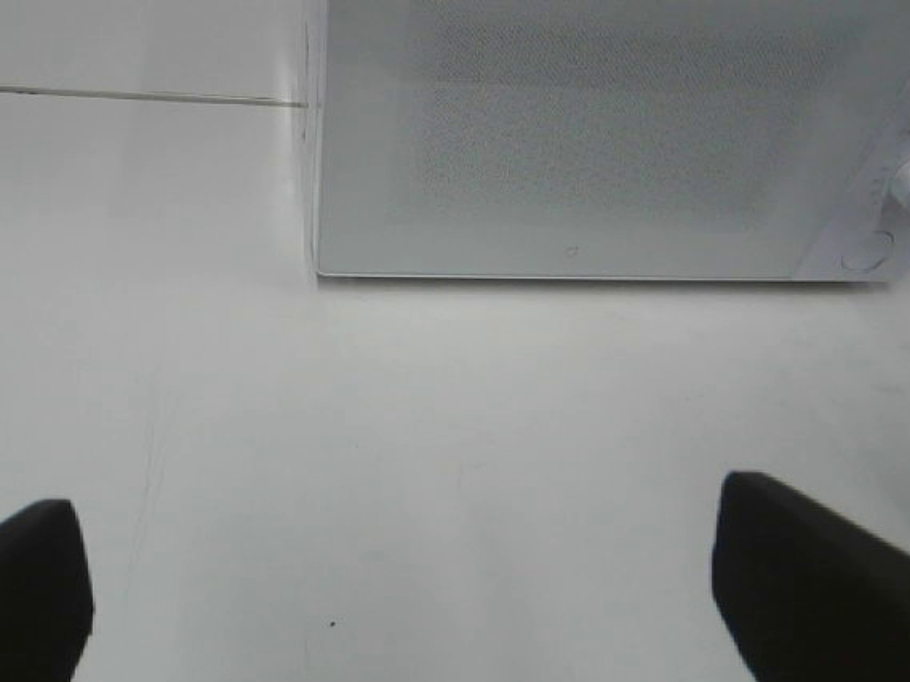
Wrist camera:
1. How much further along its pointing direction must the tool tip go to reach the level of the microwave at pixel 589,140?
383 mm
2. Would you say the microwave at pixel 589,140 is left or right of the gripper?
right
